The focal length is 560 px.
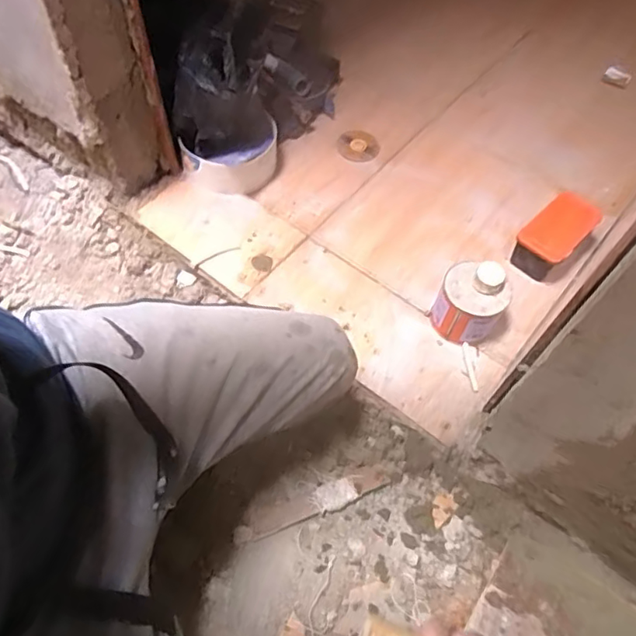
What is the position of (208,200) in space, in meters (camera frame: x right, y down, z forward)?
(-0.205, -0.217, 1.043)

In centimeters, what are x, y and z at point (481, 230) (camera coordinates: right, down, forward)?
(29.2, -15.5, 102.2)

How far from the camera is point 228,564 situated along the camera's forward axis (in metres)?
0.71

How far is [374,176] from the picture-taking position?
1.09 metres

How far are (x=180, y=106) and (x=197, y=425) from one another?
1.954 feet

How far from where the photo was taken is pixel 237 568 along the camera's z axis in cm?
70.2

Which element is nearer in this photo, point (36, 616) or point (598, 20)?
point (36, 616)

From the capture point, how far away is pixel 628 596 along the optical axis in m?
0.70

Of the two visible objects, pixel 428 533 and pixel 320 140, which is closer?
pixel 428 533

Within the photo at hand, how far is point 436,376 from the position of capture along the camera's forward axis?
87.0 cm

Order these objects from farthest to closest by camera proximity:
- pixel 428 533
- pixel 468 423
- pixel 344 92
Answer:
pixel 344 92 > pixel 468 423 > pixel 428 533

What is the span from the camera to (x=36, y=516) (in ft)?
1.37

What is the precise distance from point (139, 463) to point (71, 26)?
1.988 ft

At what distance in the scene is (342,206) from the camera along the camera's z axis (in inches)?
41.13

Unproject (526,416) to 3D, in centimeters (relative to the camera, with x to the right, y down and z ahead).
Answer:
(22.4, 10.7, 60.8)

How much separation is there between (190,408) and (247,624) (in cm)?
30.1

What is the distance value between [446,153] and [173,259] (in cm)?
57.9

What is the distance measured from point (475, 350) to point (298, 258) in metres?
0.33

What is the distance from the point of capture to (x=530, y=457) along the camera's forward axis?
25.92 inches

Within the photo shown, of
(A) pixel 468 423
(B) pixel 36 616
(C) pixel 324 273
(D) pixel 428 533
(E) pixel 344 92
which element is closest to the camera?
(B) pixel 36 616

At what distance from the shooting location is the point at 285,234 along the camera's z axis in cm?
101.1

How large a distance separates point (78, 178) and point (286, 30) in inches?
20.56
